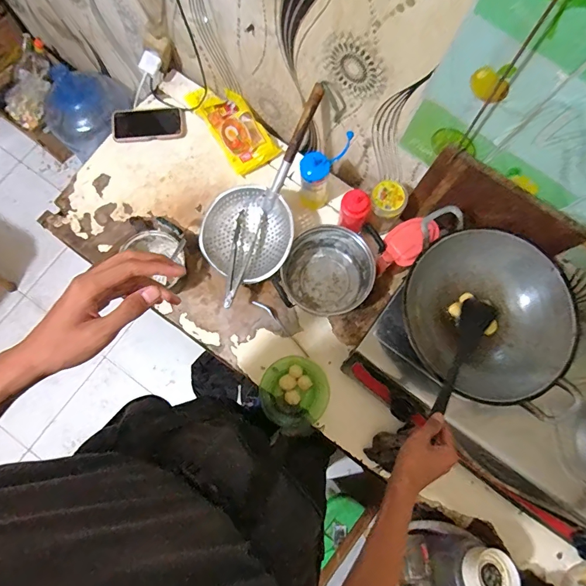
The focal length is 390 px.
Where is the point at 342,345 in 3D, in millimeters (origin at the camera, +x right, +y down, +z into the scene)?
(110, 116, 878)

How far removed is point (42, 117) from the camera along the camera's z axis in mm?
1360

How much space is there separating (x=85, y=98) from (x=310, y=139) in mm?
838

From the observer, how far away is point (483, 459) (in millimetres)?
794

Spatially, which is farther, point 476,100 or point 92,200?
point 92,200

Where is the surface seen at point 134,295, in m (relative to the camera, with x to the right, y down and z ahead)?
(-0.145, 0.002, 0.363)

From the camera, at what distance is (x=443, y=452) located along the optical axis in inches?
21.57

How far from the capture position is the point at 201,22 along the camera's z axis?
32.33 inches

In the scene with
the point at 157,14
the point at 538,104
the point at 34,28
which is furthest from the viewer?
the point at 34,28

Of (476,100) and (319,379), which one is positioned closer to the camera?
(476,100)

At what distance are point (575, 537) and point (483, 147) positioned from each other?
0.730 m

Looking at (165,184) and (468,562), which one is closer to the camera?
(468,562)

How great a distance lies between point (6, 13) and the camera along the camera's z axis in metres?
1.315

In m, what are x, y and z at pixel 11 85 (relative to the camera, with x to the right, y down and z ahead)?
(-1.018, -0.752, 1.428)

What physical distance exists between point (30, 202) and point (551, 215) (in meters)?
1.743

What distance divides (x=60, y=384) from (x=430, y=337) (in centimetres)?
127.0

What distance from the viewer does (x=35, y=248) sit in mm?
1501

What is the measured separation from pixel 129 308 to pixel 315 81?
60.3 centimetres

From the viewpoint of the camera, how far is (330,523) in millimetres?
1033

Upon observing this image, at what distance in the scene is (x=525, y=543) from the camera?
0.810 m

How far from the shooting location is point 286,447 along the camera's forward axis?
0.844 meters

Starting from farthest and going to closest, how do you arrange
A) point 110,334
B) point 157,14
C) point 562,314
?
point 157,14
point 562,314
point 110,334

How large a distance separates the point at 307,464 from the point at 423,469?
36.9 cm
